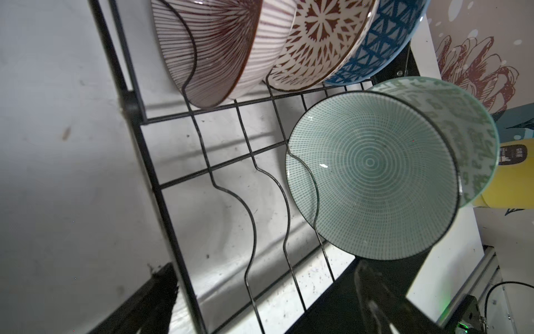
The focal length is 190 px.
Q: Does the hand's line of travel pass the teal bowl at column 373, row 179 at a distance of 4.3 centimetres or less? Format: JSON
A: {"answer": false}
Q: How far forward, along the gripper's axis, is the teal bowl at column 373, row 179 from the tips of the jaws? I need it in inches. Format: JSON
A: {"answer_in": 3.1}
